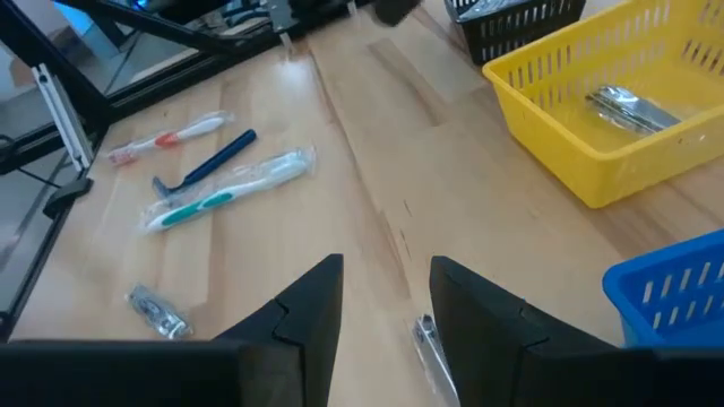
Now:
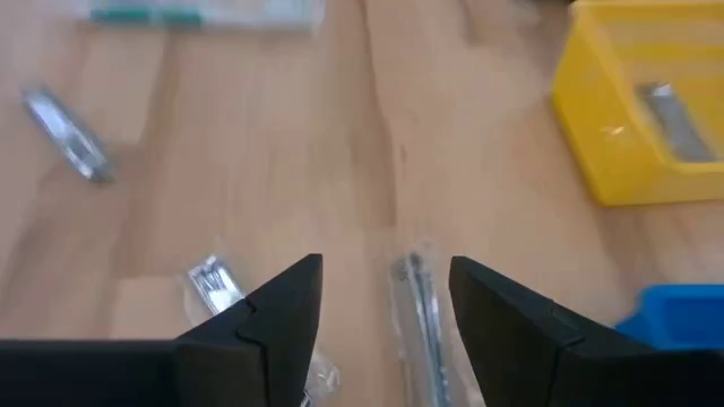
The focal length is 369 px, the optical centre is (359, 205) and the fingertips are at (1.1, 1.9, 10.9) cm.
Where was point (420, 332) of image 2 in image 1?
[450, 387]
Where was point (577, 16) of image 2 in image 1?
[489, 76]
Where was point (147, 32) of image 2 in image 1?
[199, 216]
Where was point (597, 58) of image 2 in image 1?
[515, 99]
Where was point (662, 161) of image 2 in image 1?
[590, 155]
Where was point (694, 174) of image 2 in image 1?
[625, 156]
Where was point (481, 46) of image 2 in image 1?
[443, 123]
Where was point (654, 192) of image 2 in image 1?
[618, 183]
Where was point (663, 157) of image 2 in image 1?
[591, 152]
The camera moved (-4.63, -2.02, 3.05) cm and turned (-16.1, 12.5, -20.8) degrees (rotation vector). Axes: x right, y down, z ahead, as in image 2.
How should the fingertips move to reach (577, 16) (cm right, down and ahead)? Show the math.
Same point in image 1: (489, 76)
Lens distortion: small
Corrected for the turn = (489, 76) rotated by (16.1, -12.5, 20.8) degrees = (474, 7)
Disparity in x = 474 - 577 = -103 px
Pixels from centre = 474 - 359 = 115 px
Depth = (focal length · move right - pixels from centre · move ahead) / disparity = (369 · (-4.63) - 115 · 3.05) / (-103) = (-1708.47 - 350.75) / (-103) = -2059.22 / (-103) = 20.0 cm
Right of the camera ≈ 12.0 cm
Down from the camera ≈ -10.4 cm
Offset = (right, down, depth) - fingertips = (12.0, -10.4, 20.0) - (1.1, 1.9, 10.9) = (10.9, -12.3, 9.1) cm
Between the fingers? no
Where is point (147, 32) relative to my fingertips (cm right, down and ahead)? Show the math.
Same point in image 1: (199, 216)
Lens distortion: small
Corrected for the turn = (199, 216) rotated by (16.1, -12.5, 20.8) degrees = (108, 19)
Disparity in x = 108 - 147 = -39 px
Pixels from centre = 108 - 359 = -251 px
Depth = (focal length · move right - pixels from centre · move ahead) / disparity = (369 · (-4.63) - (-251) · 3.05) / (-39) = (-1708.47 - (-765.55)) / (-39) = -942.92 / (-39) = 24.2 cm
Right of the camera ≈ -14.1 cm
Down from the camera ≈ -11.5 cm
Offset = (right, down, depth) - fingertips = (-14.1, -11.5, 24.2) - (1.1, 1.9, 10.9) = (-15.2, -13.4, 13.3) cm
Between the fingers? no
